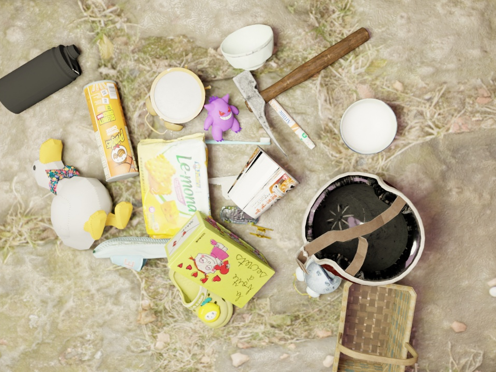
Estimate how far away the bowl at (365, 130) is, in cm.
102.0
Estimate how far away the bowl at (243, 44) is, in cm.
101.8
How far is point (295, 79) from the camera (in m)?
1.00
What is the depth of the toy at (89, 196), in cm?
108.7
